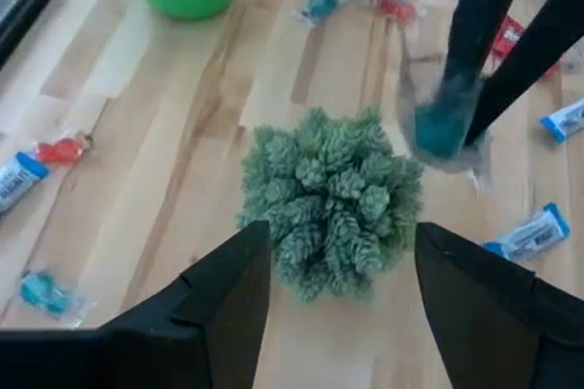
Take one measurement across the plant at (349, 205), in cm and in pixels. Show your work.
Real span ≈ 12.9 cm
Opposite edges: (244, 205), (419, 205)
Span in the image = 419 - 244 = 175 px
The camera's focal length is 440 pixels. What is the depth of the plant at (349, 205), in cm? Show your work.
Distance = focal length · real span / span in the image = 440 · 12.9 / 175 = 32.4 cm
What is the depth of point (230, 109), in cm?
46.8
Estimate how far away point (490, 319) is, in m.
0.072
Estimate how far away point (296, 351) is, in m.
0.362
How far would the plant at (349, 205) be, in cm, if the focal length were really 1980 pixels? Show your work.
Distance = focal length · real span / span in the image = 1980 · 12.9 / 175 = 146.0 cm
